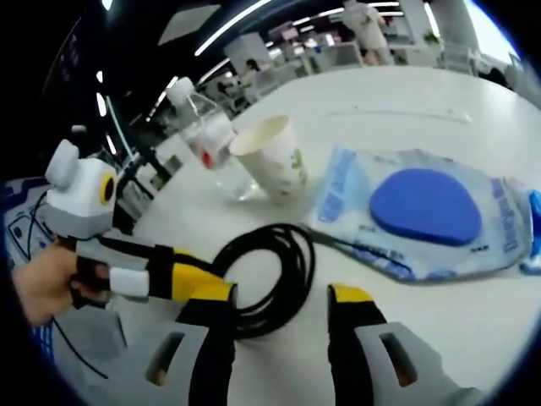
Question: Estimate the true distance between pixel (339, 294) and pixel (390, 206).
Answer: About 87 millimetres

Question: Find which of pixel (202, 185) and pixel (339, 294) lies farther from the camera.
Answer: Pixel (202, 185)

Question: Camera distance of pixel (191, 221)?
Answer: About 273 millimetres

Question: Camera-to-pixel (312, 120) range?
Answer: About 329 millimetres

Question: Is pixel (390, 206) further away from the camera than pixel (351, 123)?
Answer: Nope

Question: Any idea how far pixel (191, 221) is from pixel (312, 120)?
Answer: About 297 millimetres

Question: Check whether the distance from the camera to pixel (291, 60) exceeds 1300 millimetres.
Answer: Yep

